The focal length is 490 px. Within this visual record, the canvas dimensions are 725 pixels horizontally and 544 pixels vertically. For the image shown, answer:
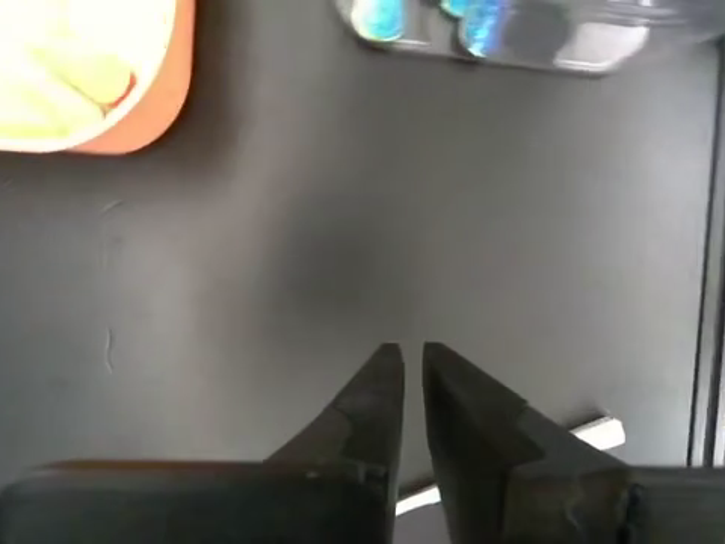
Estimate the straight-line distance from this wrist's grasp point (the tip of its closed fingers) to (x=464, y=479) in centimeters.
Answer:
3.7

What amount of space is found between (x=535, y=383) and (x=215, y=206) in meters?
0.168

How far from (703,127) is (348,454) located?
25.9 cm

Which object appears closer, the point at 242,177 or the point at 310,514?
the point at 310,514

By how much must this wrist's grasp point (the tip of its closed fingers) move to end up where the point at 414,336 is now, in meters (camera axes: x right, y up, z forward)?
(0.013, -0.009, 0.113)

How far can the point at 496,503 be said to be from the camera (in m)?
0.062

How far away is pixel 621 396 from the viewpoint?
23.9 centimetres

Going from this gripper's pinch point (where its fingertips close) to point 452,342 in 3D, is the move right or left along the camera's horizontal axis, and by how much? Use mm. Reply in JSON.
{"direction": "right", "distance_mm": 31}

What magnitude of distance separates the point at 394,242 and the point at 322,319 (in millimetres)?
47

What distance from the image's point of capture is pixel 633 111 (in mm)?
229

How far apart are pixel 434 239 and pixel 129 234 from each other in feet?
0.427

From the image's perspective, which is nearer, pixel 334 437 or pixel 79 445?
pixel 334 437

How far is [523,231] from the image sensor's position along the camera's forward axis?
0.742ft

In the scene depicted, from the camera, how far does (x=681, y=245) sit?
0.238 metres

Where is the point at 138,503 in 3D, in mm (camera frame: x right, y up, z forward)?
(-16, -17, 35)

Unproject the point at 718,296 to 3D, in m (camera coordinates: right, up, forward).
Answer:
(0.177, -0.012, 0.241)

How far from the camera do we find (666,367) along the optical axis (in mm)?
241

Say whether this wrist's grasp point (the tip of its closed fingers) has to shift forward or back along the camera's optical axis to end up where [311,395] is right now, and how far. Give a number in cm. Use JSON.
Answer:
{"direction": "forward", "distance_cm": 10.9}

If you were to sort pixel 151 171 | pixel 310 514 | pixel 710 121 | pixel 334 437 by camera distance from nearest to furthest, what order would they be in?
pixel 310 514
pixel 334 437
pixel 151 171
pixel 710 121

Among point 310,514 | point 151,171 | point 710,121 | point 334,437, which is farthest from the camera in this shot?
point 710,121

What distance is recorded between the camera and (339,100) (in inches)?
8.31

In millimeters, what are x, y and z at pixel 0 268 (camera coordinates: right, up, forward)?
(-146, 2, 196)

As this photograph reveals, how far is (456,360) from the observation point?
9.5cm

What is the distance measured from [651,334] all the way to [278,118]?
20.5cm

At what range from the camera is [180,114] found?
0.202 metres

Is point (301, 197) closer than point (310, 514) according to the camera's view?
No

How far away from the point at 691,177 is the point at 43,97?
29.0cm
